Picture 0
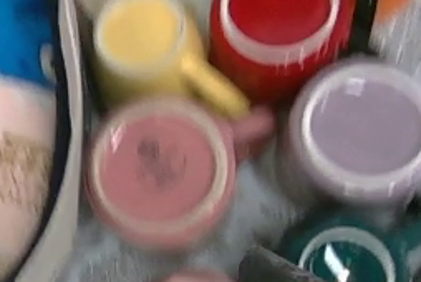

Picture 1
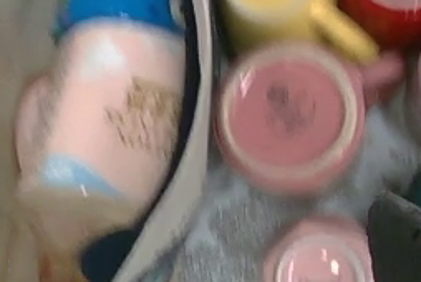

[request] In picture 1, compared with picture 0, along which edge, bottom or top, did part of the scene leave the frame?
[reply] Top.
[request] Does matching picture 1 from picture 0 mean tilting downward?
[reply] Yes.
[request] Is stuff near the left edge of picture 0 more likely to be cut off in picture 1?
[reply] No.
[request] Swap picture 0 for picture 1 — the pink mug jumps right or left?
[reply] Right.
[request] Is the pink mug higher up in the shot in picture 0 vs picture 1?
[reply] No.
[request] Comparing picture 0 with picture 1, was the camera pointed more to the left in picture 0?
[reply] No.
